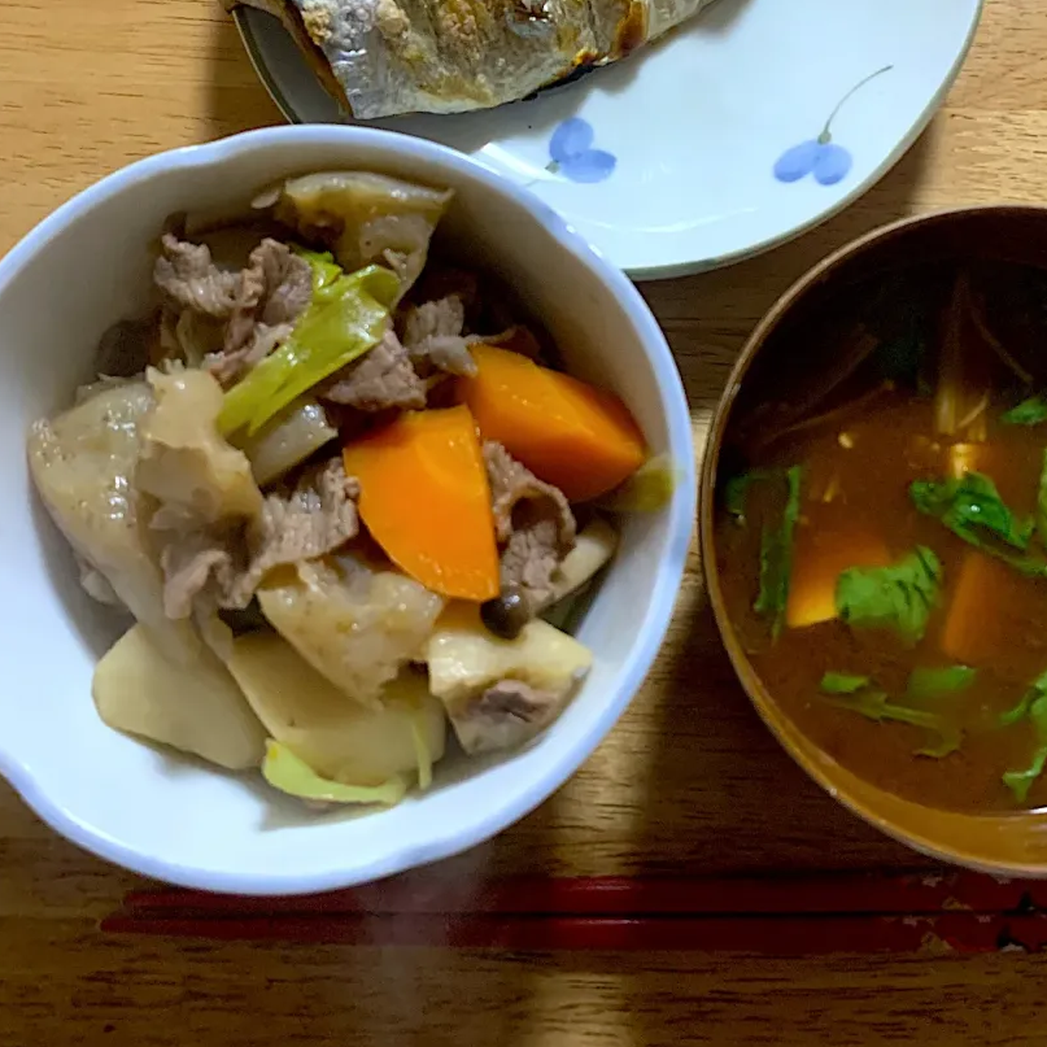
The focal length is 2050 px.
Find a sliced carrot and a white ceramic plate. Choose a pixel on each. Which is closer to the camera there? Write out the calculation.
Sliced carrot: at (553, 424), depth ~ 35.3 cm
White ceramic plate: at (737, 64), depth ~ 44.8 cm
Comparison: 35.3 < 44.8
Closer: sliced carrot
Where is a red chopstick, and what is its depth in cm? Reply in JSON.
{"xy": [707, 934], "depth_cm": 40.4}
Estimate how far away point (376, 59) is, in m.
0.42
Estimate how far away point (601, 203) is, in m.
0.43
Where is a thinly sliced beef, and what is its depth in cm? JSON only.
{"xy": [254, 544], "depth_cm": 33.8}
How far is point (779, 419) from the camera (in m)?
0.40
